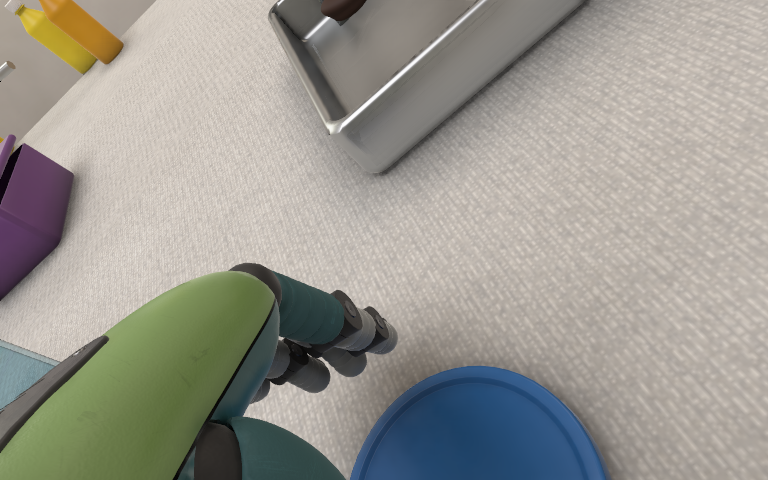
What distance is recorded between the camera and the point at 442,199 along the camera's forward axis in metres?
0.29

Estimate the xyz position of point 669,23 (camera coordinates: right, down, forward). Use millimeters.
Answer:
(137, -104, 261)

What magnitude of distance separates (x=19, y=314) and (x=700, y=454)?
638 millimetres

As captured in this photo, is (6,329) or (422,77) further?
(6,329)

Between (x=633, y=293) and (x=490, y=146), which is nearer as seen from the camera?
(x=633, y=293)

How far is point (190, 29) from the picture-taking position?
775 mm

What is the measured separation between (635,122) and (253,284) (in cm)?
19.3

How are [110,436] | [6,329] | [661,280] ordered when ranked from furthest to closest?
[6,329] > [661,280] > [110,436]

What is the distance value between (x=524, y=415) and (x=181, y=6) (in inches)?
35.47

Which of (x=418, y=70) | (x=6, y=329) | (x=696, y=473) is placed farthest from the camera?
(x=6, y=329)

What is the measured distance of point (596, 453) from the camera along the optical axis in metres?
0.17

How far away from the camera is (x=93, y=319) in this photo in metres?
0.47

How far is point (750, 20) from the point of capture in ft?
0.77

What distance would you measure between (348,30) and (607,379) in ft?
1.19

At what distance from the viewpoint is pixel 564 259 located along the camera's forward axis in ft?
0.75

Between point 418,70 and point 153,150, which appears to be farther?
point 153,150

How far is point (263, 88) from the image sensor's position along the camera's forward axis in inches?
20.09

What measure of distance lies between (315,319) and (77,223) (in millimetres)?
571

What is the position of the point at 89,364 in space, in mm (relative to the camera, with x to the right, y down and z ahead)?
(-52, 22, 96)

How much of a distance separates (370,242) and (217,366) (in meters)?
0.21

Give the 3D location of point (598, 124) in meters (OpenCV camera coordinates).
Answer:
(0.101, -0.054, 0.255)

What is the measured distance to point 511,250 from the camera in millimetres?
247

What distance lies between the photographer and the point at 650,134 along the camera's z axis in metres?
0.23
